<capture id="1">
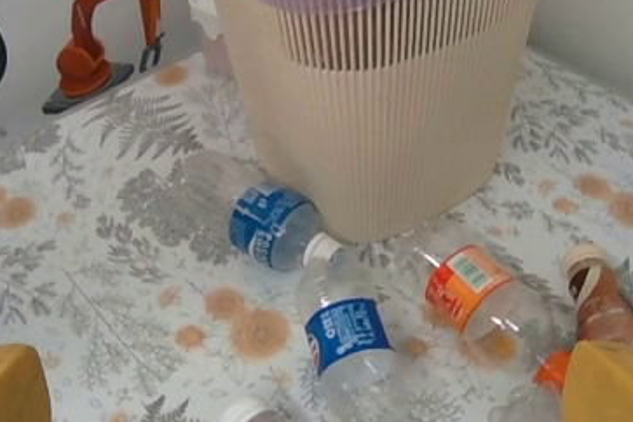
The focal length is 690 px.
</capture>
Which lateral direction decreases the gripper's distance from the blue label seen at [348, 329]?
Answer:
right
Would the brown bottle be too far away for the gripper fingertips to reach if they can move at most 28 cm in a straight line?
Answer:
yes
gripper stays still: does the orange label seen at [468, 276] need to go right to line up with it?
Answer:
no
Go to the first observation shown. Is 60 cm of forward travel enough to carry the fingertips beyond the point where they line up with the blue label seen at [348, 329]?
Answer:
yes
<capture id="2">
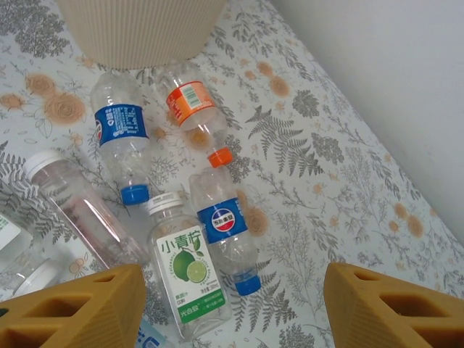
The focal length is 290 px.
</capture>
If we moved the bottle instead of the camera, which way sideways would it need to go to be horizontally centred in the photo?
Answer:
right
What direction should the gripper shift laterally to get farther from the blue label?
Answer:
right
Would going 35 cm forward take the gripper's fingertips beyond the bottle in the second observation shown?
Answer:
yes
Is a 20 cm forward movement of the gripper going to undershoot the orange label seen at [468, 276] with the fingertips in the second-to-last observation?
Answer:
yes
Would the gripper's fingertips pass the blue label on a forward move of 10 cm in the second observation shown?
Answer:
no
